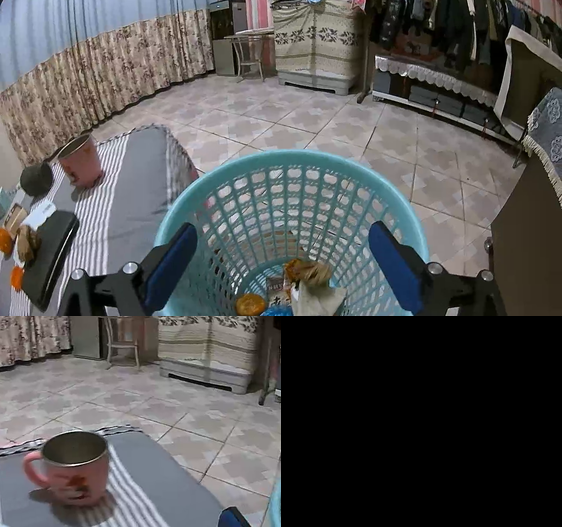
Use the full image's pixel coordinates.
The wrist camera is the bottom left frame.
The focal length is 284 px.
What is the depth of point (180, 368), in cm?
210.3
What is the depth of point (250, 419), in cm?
154.3
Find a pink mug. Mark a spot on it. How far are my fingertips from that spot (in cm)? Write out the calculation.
Where the fingertips would meet: at (100, 506), depth ~ 13.1 cm
Pink mug: at (74, 471), depth ~ 28.5 cm
Ahead = object depth - fingertip depth = 28.5 - 13.1 = 15.4 cm
Right of the fingertips ~ -2.7 cm
Down from the fingertips ~ 0.4 cm
Total distance = sqrt(ahead**2 + right**2 + down**2) = sqrt(15.4**2 + (-2.7)**2 + 0.4**2) = 15.6 cm
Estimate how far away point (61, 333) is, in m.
2.874
